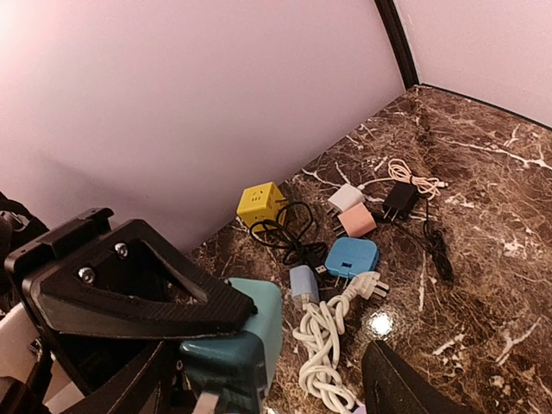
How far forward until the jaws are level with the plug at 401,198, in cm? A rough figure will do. Around 29 centimeters.
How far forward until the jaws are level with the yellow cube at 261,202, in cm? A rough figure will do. Around 37 centimeters.
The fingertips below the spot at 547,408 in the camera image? No.
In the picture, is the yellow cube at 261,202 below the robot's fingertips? No.
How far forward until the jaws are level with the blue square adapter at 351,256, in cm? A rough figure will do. Around 25 centimeters.
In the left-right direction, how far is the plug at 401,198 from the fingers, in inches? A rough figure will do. Right by 7 inches.
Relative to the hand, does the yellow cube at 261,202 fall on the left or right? Left.
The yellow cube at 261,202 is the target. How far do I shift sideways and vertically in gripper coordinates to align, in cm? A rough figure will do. Left by 1 centimeter; down by 11 centimeters.
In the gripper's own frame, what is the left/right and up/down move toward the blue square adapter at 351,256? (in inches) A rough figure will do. Right by 4 inches; down by 5 inches.
